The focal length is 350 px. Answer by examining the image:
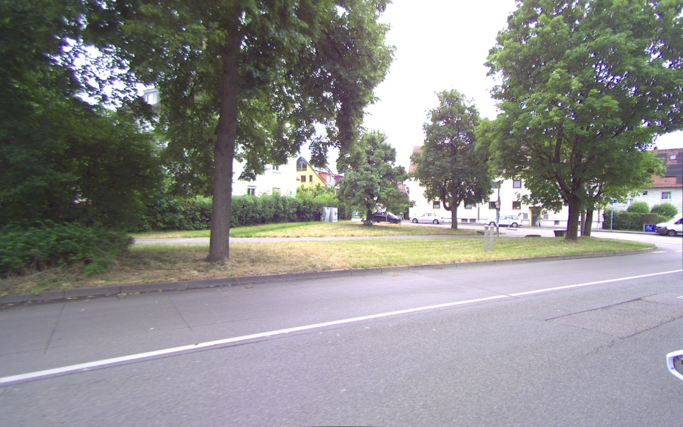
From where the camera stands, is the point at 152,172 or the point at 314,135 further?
the point at 314,135

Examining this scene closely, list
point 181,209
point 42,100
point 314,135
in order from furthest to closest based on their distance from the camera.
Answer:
point 181,209, point 314,135, point 42,100

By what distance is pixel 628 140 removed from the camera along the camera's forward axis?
19.9 meters

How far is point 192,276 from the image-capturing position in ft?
24.6

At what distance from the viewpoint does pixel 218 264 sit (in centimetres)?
853

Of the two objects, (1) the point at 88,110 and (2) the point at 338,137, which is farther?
(2) the point at 338,137

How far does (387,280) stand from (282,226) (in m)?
16.8

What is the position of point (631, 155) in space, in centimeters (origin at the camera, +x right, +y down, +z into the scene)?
(1500, -303, 1828)

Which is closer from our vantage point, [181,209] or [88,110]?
[88,110]

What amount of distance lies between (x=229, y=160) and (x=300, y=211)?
23567 mm

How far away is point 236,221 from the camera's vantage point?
24585mm

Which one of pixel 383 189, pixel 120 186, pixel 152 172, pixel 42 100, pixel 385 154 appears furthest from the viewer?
pixel 385 154

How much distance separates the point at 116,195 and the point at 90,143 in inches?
56.4

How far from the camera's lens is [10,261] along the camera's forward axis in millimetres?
6226

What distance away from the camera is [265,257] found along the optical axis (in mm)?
9667

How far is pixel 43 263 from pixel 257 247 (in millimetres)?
6383

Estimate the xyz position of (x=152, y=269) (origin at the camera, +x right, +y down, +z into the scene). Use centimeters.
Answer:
(-426, 114, 780)

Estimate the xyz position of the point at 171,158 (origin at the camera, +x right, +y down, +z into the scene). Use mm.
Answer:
(-4744, -1530, 9613)

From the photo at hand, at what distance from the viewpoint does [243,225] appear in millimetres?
24211

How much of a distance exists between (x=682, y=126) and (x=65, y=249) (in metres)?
25.0

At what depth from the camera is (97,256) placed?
23.9ft

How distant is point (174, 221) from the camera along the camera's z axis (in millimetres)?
20101

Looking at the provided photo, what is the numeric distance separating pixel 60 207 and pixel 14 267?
2.02 m
